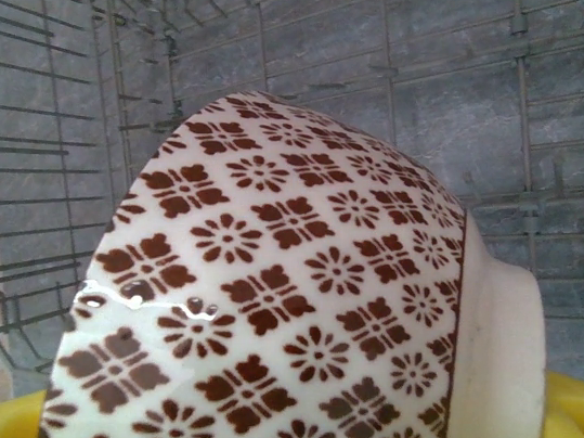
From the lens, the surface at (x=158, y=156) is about 6.5 centimeters away.
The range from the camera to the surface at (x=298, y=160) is 6.9 centimeters.
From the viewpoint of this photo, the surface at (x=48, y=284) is 60.8 centimeters away.
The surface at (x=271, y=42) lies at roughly 39.9 centimeters from the camera.
